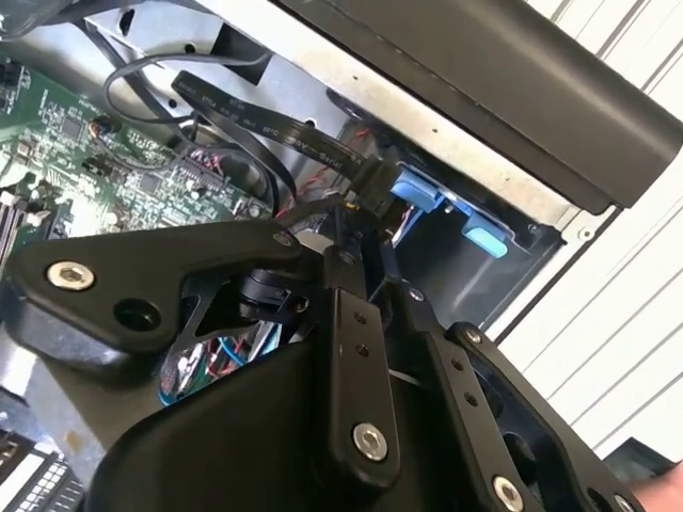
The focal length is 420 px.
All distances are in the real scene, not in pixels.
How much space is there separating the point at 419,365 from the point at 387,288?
35 mm

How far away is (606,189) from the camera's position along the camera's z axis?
0.429 ft

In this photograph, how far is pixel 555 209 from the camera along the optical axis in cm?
13.5

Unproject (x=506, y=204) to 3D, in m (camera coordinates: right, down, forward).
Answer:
(0.057, -0.017, 0.145)

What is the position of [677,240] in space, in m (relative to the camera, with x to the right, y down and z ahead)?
(0.249, -0.010, 0.309)

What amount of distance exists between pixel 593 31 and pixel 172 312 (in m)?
0.296

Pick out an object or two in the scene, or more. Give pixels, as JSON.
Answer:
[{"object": "flat black disk wire", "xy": [256, 124]}]

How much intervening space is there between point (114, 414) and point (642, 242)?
1.180 feet

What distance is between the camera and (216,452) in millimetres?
61

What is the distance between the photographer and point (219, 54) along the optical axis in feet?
0.597

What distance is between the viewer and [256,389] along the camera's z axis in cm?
7.4

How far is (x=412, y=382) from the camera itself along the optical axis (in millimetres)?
94

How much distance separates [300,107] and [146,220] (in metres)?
0.169

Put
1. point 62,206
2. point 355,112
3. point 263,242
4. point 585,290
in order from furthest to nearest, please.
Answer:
point 585,290 > point 62,206 > point 355,112 > point 263,242

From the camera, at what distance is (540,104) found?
12.3 centimetres

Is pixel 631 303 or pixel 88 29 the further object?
pixel 631 303

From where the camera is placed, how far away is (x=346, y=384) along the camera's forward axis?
2.91 inches

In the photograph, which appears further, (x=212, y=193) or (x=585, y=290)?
(x=585, y=290)
